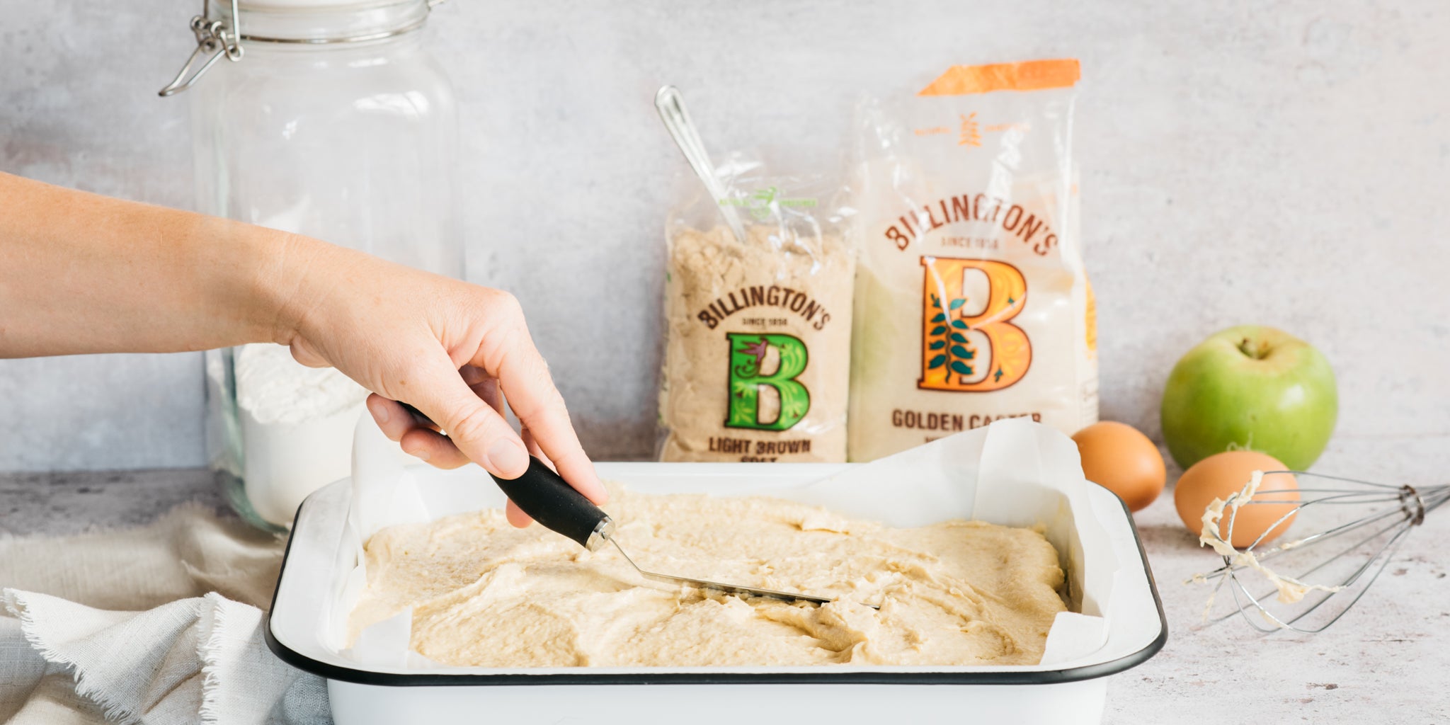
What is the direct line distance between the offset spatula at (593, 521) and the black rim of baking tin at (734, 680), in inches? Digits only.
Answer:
4.1
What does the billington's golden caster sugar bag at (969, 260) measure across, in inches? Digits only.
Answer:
4.3
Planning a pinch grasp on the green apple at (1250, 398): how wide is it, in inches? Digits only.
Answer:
3.4
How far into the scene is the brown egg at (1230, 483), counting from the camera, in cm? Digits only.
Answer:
79.6
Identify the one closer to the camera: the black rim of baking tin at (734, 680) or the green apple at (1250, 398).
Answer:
black rim of baking tin
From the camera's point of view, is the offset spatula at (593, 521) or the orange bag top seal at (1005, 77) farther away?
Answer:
orange bag top seal
